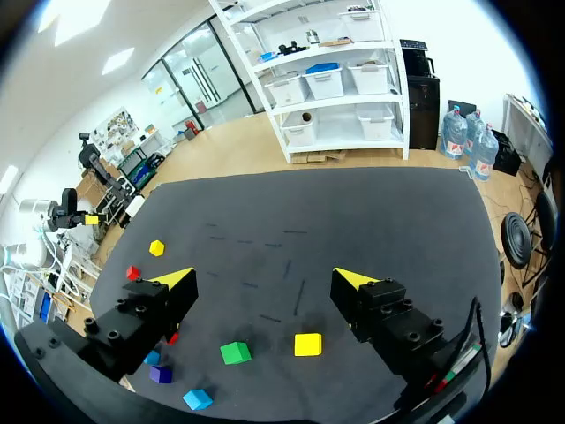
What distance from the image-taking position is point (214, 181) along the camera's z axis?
1.931 ft

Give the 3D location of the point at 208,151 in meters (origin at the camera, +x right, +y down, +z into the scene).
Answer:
(-1.029, -0.903, 2.893)

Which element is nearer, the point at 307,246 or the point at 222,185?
the point at 307,246

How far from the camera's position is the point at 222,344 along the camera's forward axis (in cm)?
23.7

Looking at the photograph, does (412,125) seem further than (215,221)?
Yes

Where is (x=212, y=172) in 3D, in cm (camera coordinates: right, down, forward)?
(-75.5, -42.9, 230.5)

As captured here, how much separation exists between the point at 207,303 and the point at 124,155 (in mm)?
4345

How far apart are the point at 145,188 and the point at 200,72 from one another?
8.582 feet

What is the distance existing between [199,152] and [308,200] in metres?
3.17

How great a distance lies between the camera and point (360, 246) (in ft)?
0.89

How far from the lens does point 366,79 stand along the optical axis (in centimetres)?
94.0

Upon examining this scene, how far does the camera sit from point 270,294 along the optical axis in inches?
10.92

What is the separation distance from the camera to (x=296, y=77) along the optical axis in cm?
111.2

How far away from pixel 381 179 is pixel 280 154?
5.643 ft

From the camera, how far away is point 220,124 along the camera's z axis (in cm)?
374.6

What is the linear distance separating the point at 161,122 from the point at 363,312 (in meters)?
5.04

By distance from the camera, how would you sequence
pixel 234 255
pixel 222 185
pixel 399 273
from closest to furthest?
pixel 399 273 < pixel 234 255 < pixel 222 185

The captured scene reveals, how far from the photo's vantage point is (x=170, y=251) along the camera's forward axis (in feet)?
1.45

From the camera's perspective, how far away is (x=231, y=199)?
489 mm

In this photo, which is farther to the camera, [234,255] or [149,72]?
[149,72]

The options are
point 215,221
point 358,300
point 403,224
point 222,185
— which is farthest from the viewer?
point 222,185

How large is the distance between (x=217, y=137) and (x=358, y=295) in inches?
140.68

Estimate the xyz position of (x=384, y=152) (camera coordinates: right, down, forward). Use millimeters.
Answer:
(1000, -472, 1379)
